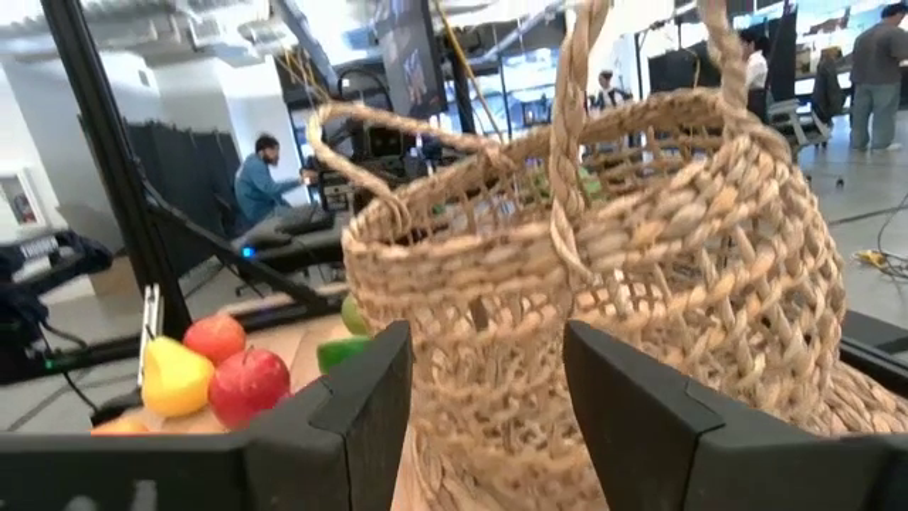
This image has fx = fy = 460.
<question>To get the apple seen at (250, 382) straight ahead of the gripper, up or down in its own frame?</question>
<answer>Down</answer>
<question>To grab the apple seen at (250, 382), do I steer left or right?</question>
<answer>Left</answer>
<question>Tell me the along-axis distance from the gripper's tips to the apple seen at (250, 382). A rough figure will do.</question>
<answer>11 inches</answer>
